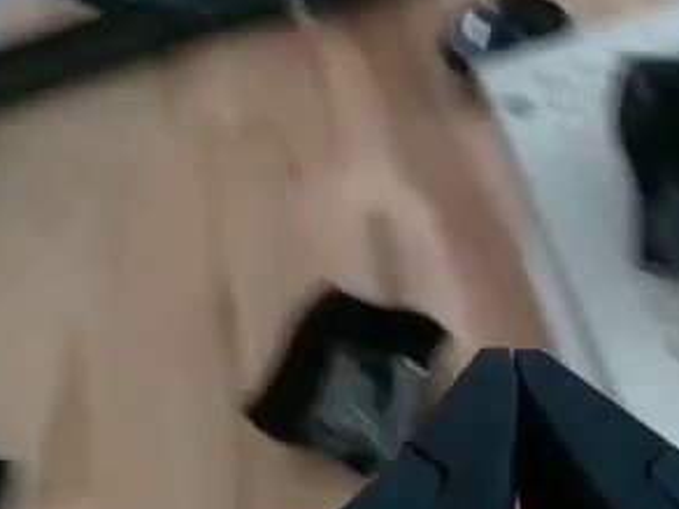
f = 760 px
> What is the depth value of the spot at (287, 159)?
53.7 cm.
> Estimate the camera's range to the spot at (517, 26).
50.4 cm.
> How much distance separates the camera from the spot at (603, 424)?
7.6 cm.
> Measure the spot at (15, 87) to the spot at (52, 170), straight line.
10.4 cm.
> In terms of depth, which comes first from the camera: the spot at (282, 407) or the spot at (289, 29)?
The spot at (282, 407).
